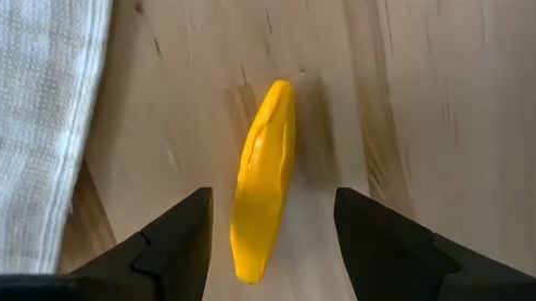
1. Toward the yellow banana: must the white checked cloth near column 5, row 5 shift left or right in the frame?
Right.
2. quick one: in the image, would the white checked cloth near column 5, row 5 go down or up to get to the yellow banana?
Down.
